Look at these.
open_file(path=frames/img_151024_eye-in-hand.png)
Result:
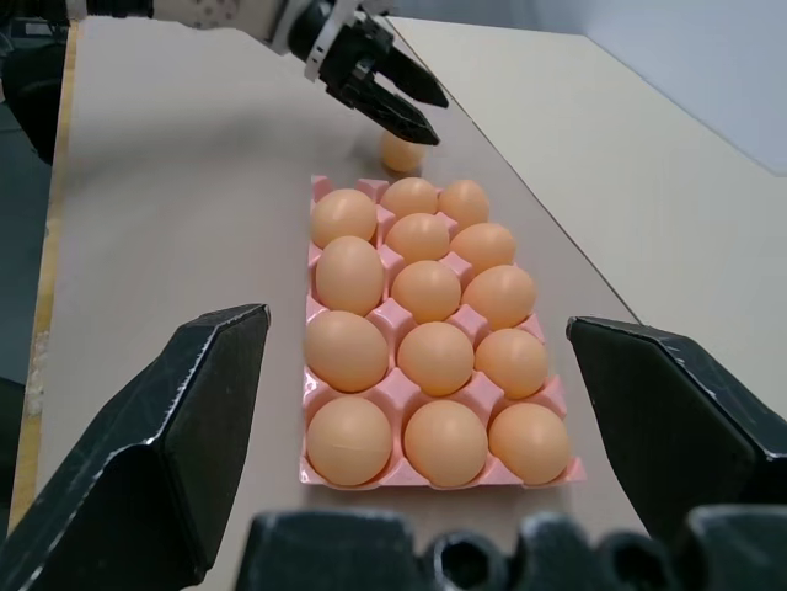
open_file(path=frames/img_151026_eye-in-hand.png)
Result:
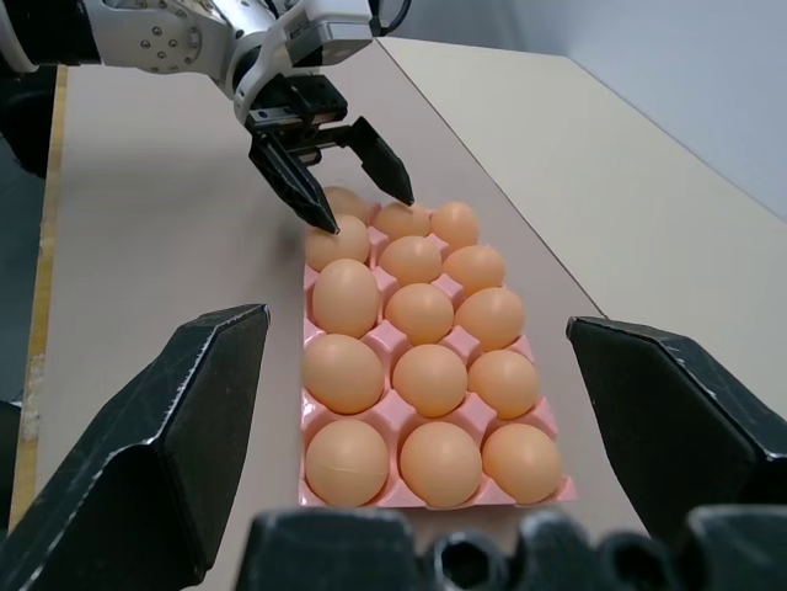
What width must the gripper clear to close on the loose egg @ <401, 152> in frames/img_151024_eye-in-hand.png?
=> 37 millimeters.
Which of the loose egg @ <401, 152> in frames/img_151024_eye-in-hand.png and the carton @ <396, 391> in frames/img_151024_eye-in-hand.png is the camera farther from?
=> The loose egg.
